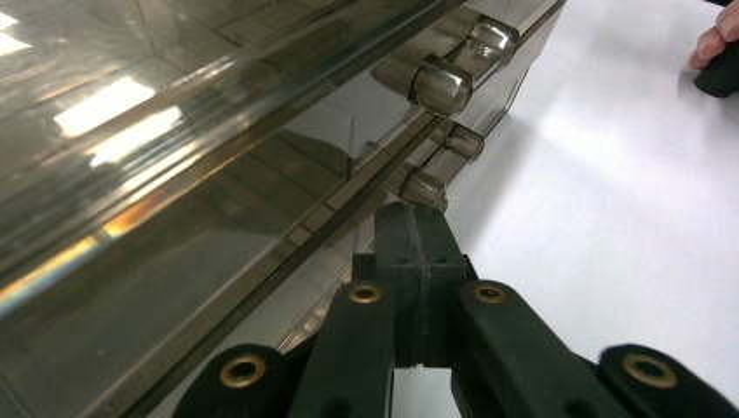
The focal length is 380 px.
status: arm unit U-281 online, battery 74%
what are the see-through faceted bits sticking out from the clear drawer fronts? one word Knobs
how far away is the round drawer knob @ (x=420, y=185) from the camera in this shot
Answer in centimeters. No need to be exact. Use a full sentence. The round drawer knob @ (x=420, y=185) lies at roughly 11 centimetres from the camera.
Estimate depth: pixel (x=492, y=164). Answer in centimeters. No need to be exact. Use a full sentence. The photo places pixel (x=492, y=164) at a depth of 19 centimetres.
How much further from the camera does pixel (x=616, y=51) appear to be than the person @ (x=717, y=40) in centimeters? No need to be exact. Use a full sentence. In this image, pixel (x=616, y=51) is behind the person @ (x=717, y=40) by roughly 4 centimetres.
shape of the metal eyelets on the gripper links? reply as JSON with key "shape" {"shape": "ring"}
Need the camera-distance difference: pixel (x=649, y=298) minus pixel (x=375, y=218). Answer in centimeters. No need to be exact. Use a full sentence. The additional distance from the camera to pixel (x=649, y=298), beyond pixel (x=375, y=218), is 6 centimetres.
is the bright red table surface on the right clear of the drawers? The surface on the right is white, not red.
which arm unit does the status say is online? Unit U-281
